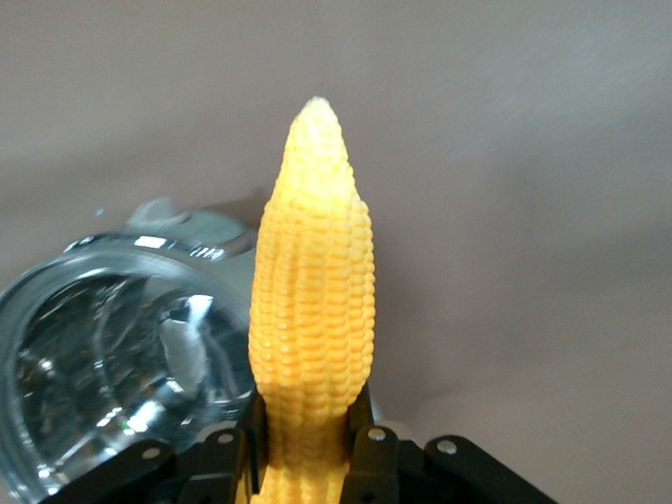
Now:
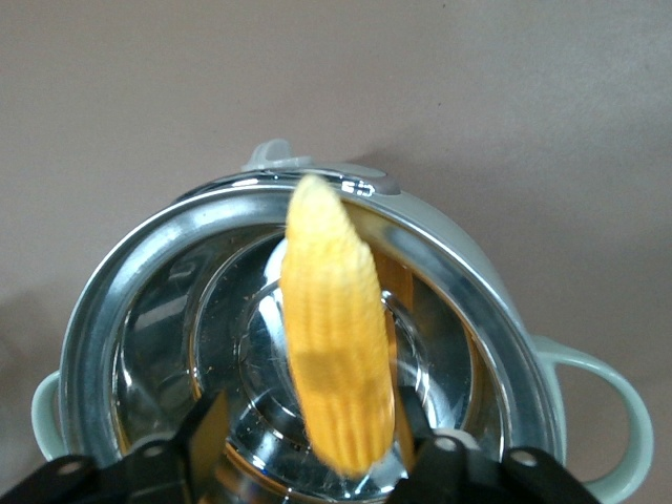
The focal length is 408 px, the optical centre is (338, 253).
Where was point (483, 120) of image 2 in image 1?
hidden
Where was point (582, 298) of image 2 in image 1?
[406, 325]
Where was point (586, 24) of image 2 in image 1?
[423, 117]
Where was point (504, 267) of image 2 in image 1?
hidden
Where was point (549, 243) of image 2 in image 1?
[385, 281]
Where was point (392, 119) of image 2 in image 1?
[273, 167]
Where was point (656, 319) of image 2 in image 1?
[456, 346]
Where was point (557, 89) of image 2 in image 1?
[399, 164]
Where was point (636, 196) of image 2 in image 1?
[449, 254]
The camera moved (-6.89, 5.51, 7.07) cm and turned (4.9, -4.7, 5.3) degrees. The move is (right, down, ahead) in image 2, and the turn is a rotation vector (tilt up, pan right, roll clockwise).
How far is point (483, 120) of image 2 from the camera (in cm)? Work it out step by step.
In image 1: hidden, so can't triangulate
Estimated depth ~ 26.9 cm
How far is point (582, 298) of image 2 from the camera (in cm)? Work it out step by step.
In image 1: (406, 325)
Lens distortion: small
Without the rotation = (406, 325) rotated by (-4.9, 4.7, -5.3) degrees = (451, 355)
Shift in x = 451 - 582 = -131 px
Pixels from centre = 451 - 338 = 113 px
Depth = (focal length * move right - pixels from centre * move ahead) / shift = (408 * (-6.89) - 113 * 7.07) / (-131) = (-2811.12 - 798.91) / (-131) = -3610.03 / (-131) = 27.6 cm
